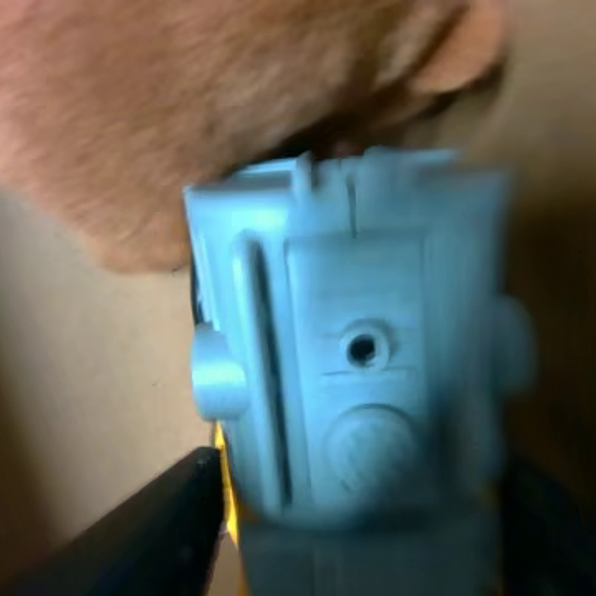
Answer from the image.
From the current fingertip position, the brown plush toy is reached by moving 4 cm to the left, 6 cm up and 2 cm forward.
